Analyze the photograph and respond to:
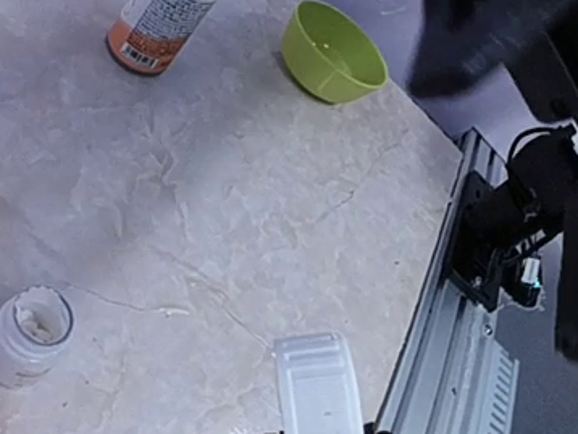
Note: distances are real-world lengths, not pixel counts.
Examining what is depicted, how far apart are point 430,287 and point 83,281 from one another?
300 mm

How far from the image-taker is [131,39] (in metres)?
0.372

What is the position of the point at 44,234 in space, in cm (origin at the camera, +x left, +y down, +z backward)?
(13.1, 1.1, -28.9)

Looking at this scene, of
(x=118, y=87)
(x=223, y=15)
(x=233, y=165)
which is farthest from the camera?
(x=223, y=15)

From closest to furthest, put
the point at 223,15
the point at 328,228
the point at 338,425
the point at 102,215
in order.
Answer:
the point at 338,425 < the point at 102,215 < the point at 328,228 < the point at 223,15

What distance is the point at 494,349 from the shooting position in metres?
0.488

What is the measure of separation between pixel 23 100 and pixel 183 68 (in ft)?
0.482

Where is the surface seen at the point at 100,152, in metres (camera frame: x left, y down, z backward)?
(0.117, -0.039, -0.342)

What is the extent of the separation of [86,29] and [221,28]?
0.146 m

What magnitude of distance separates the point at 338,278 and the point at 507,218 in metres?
0.214

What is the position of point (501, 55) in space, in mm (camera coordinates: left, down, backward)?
(-39, -29, -97)

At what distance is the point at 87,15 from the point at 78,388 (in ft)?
0.910

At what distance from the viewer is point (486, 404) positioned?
0.439 metres

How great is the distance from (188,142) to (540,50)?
0.284 metres

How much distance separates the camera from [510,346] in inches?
19.95

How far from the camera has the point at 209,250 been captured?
35.5 cm

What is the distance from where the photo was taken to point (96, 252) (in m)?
0.304

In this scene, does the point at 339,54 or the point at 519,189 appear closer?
the point at 519,189

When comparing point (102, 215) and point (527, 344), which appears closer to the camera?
point (102, 215)

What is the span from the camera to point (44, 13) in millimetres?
368

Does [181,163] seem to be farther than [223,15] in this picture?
No

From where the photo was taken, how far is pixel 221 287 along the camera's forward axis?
34.7 centimetres

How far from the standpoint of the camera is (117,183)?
0.338 meters
